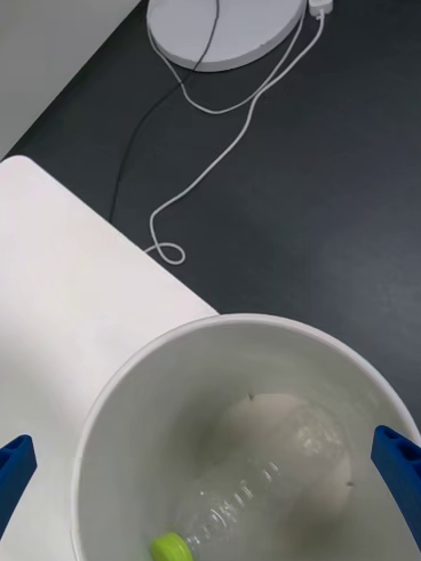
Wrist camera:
Need depth of the surface at column 317, row 459 from the camera.
A. 93.5 centimetres B. 42.8 centimetres
B.
Which one is more distant from the lens: the surface at column 122, row 321 or the surface at column 199, row 186?
A. the surface at column 199, row 186 B. the surface at column 122, row 321
A.
what depth is the surface at column 88, row 223 at
A. 60.4 centimetres B. 121.5 centimetres C. 30.1 centimetres
A.
In this picture, how far from the camera is the surface at column 378, row 527?
A. 54.1 centimetres B. 29.8 centimetres
B.
